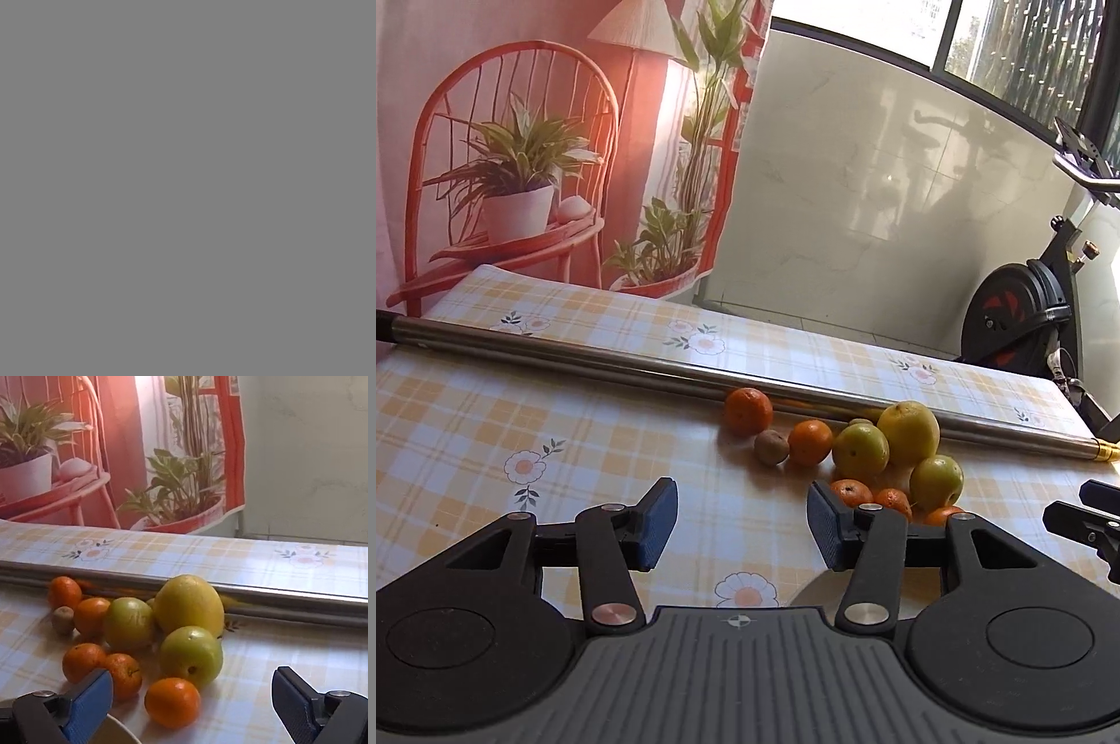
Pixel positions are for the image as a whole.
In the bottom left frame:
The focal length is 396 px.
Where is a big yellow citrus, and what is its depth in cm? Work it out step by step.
Location: (188, 606)
Endpoints: (151, 603), (223, 607)
Span in pixels = √((223 - 151)² + (607 - 603)²) = 72 px
Physical span ≈ 5.9 cm
Depth = focal length · physical span / span in pixels = 396 · 5.9 / 72 = 32.5 cm
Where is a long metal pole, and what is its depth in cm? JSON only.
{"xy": [263, 600], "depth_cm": 34.1}
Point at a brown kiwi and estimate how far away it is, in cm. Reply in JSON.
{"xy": [62, 619], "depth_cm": 35.3}
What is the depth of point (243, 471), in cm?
125.2
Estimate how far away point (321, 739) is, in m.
0.073
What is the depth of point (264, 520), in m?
1.428
